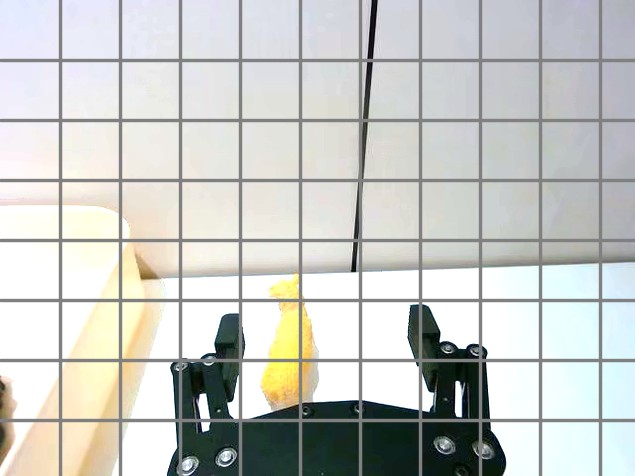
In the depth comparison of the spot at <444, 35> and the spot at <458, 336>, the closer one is the spot at <444, 35>.
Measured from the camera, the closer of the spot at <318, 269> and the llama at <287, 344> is the llama at <287, 344>.
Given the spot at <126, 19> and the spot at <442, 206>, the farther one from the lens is the spot at <442, 206>.
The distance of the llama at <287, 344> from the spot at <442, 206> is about 8.0 in.
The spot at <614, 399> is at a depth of 11.7 in.
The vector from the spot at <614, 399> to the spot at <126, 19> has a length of 17.7 in.
